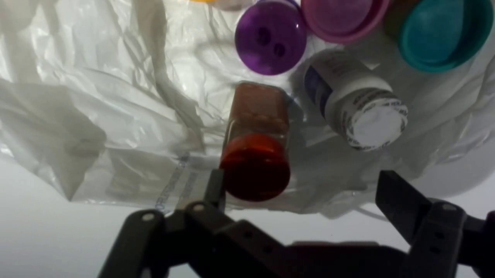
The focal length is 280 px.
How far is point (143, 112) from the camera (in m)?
0.21
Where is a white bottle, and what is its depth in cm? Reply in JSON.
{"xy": [360, 104], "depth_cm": 16.8}
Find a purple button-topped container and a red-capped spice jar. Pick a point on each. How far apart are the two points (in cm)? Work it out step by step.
Purple button-topped container: at (270, 38), depth ≈ 17.5 cm
Red-capped spice jar: at (257, 131), depth ≈ 17.8 cm
Difference across the image ≈ 5.8 cm
Depth difference = 17.8 - 17.5 = 0.3 cm
Total distance = √(difference across the image² + depth difference²) = √(5.8² + 0.3²) = 5.8 cm
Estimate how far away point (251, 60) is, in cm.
18.4
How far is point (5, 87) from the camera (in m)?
0.18
